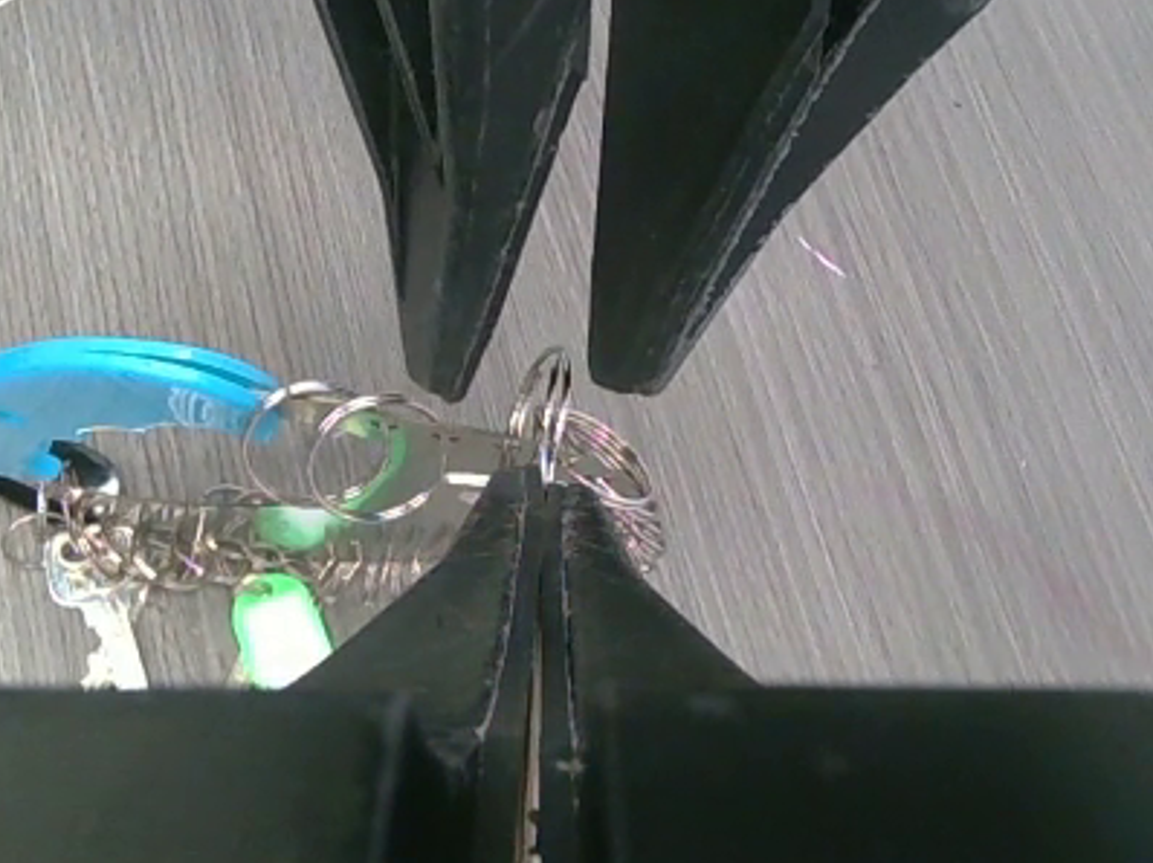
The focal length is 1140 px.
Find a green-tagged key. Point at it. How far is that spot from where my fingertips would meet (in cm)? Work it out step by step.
Where the fingertips would meet: pixel (539, 506), depth ≈ 14.9 cm
Green-tagged key: pixel (282, 638), depth ≈ 29.8 cm
Ahead = object depth - fingertip depth = 29.8 - 14.9 = 14.9 cm
Right of the fingertips ≈ -7.0 cm
Down from the fingertips ≈ 5.3 cm
Total distance = √(ahead² + right² + down²) = √(14.9² + (-7.0)² + 5.3²) = 17.3 cm
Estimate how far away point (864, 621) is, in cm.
38.2
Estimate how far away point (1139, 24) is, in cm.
57.4
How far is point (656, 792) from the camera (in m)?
0.033
